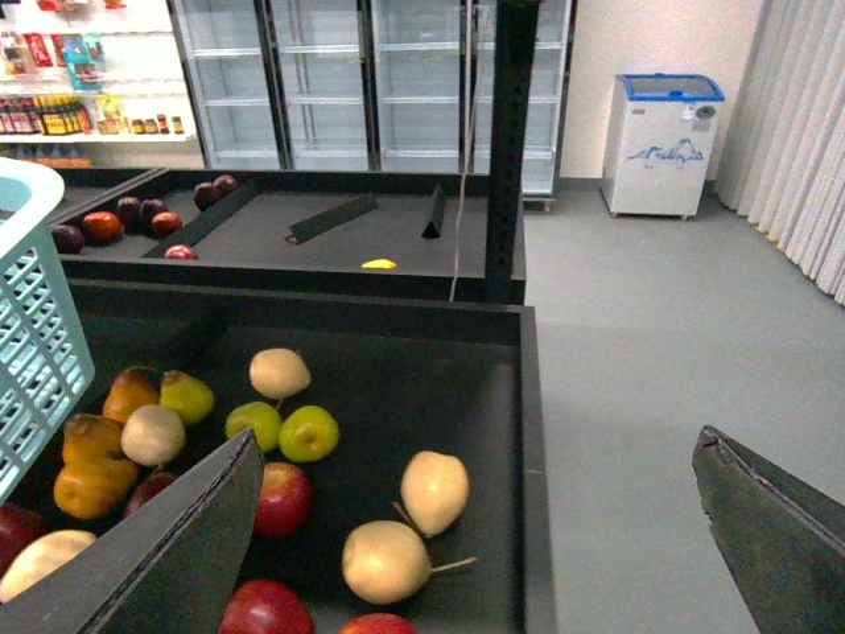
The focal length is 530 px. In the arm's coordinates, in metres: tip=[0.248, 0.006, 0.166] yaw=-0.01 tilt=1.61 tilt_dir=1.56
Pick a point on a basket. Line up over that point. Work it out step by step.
Basket: at (45, 369)
Spot straight below the gripper: below the image
Gap right in the image ~ -0.318 m
Gap up in the image ~ 0.274 m
Image right, in the arm's axes = (cos(yaw), sin(yaw)) = (cos(-0.01), sin(-0.01)) = (1.000, -0.010)
Image up, in the arm's axes = (-sin(yaw), cos(yaw)) = (0.010, 1.000)
Move = gap right * image right + gap up * image up = -0.318 * (1.000, -0.010) + 0.274 * (0.010, 1.000) = (-0.315, 0.277) m
New position = tip + move = (0.248, 0.006) + (-0.315, 0.277) = (-0.067, 0.283) m
Distance to move = sqrt((-0.315)**2 + 0.277**2) = 0.419 m
Lined up already (within 0.02 m)? 0.419 >= 0.02, so no
